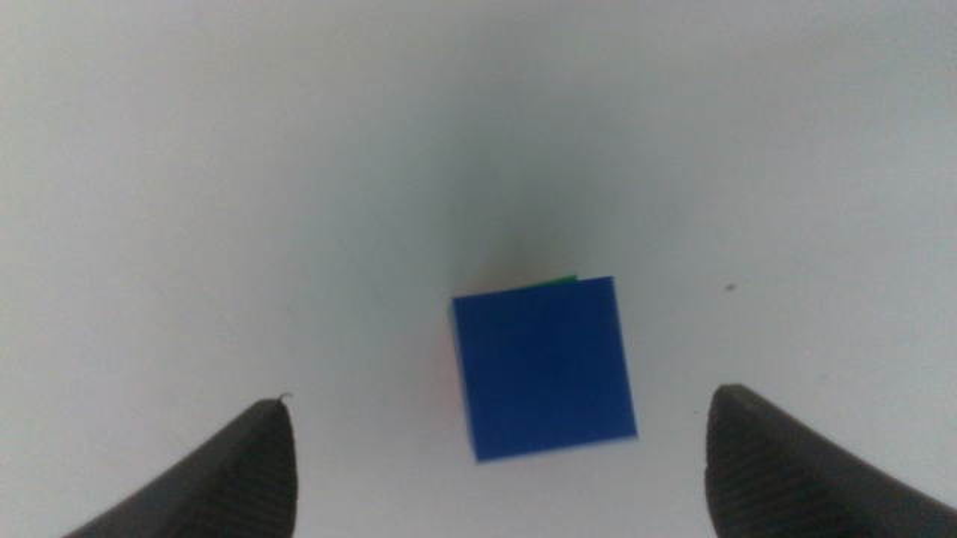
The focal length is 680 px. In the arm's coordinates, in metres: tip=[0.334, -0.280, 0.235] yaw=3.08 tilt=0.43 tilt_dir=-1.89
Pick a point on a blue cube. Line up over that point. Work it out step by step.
Blue cube: at (546, 389)
Spot straight below the gripper: (440, 358)
Gap right in the image ≈ 0.028 m
Gap up in the image ≈ -0.002 m
Image right, in the arm's axes = (cos(yaw), sin(yaw)) = (cos(3.08), sin(3.08)) = (-0.998, 0.062)
Image up, in the arm's axes = (-sin(yaw), cos(yaw)) = (-0.062, -0.998)
Move = gap right × image right + gap up × image up = 0.028 × (-0.998, 0.062) + (-0.002) × (-0.062, -0.998) = (-0.028, 0.004) m
New position = tip + move = (0.334, -0.280) + (-0.028, 0.004) = (0.306, -0.276) m
Distance to move = √((-0.028)² + 0.004²) = 0.028 m
Lined up already (within 0.02 m)? 0.028 ≥ 0.02, so no
